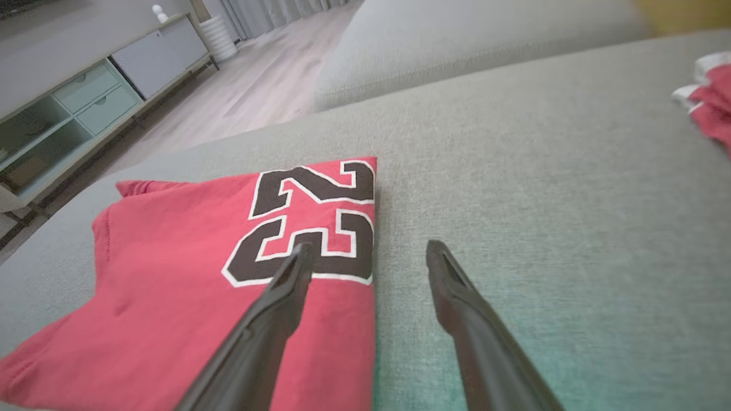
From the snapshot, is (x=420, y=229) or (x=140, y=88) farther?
(x=140, y=88)

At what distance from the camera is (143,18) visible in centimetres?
228.0

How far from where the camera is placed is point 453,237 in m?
0.155

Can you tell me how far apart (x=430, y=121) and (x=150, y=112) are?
3.007 metres

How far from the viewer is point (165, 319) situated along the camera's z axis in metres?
0.144

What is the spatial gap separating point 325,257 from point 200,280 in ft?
0.234

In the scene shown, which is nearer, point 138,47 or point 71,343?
point 71,343

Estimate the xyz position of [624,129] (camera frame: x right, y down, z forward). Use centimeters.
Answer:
(16.4, -6.2, 17.2)

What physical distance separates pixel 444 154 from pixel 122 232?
0.778 ft

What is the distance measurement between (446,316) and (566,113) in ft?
0.656

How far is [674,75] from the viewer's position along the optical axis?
19.7 cm

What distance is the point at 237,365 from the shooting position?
63 millimetres

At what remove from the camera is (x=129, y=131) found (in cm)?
215.7

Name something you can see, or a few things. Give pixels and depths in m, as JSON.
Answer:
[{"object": "jersey", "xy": [228, 268], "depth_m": 0.146}]

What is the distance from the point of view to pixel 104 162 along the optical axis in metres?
1.859

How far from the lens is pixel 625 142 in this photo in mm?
164

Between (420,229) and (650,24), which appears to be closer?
(420,229)

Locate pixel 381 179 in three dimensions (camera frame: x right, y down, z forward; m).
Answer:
(0.012, -0.035, 0.204)
